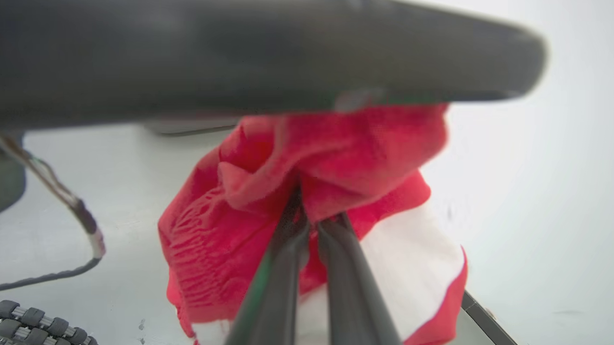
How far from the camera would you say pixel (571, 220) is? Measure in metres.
~0.433 metres
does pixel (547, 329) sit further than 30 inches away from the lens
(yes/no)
no
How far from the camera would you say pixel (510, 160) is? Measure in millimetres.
~510 millimetres
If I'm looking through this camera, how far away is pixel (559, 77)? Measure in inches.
~17.0 inches
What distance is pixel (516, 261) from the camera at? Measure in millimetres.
~514 millimetres
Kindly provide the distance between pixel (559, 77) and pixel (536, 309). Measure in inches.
~16.1 inches
